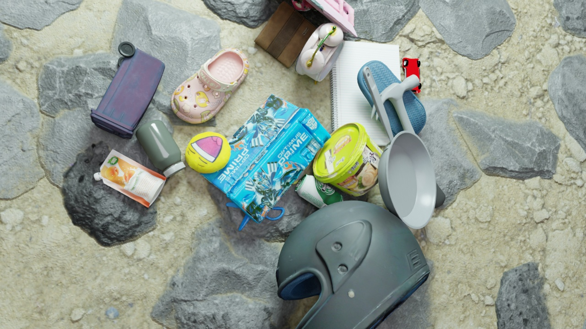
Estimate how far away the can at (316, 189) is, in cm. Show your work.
Edge pixels: (303, 176), (342, 201)
Real size ≈ 9.8 cm
Apparent size = √((342 − 303)² + (201 − 176)²) = 46 px
Focal length ≈ 420 px
Distance from the camera = focal length × real size / apparent size = 420 × 9.8 / 46 = 89.5 cm
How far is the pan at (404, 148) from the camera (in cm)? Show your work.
Edge pixels: (370, 70), (403, 222)
Real size ≈ 30.9 cm
Apparent size = √((403 − 370)² + (222 − 70)²) = 156 px
Distance from the camera = focal length × real size / apparent size = 420 × 30.9 / 156 = 83.2 cm
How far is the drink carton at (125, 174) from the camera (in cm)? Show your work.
Edge pixels: (102, 163), (159, 193)
Real size ≈ 12.7 cm
Apparent size = √((159 − 102)² + (193 − 163)²) = 64 px
Distance from the camera = focal length × real size / apparent size = 420 × 12.7 / 64 = 83.3 cm
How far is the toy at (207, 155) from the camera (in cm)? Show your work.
Edge pixels: (185, 152), (230, 152)
Real size ≈ 9.2 cm
Apparent size = 230 − 185 = 45 px
Distance from the camera = focal length × real size / apparent size = 420 × 9.2 / 45 = 85.9 cm
